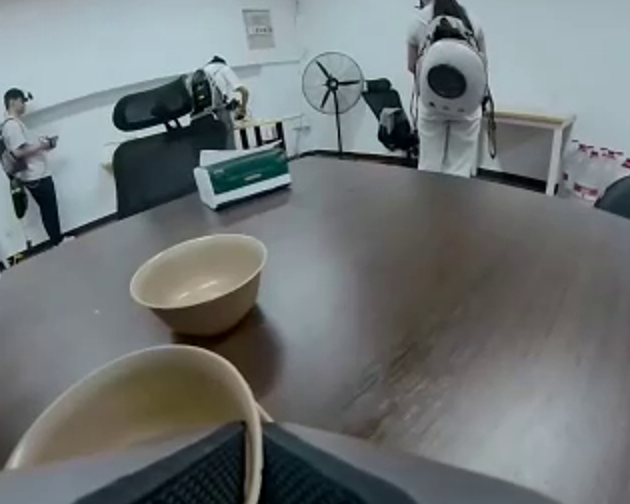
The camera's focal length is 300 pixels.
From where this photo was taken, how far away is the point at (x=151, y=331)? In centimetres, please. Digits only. 23.5
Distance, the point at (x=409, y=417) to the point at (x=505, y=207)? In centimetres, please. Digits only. 36.4
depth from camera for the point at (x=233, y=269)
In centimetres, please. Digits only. 27.4
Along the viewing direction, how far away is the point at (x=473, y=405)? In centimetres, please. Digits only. 15.9
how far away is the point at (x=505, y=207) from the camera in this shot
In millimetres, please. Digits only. 406
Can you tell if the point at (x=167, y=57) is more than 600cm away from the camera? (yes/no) No
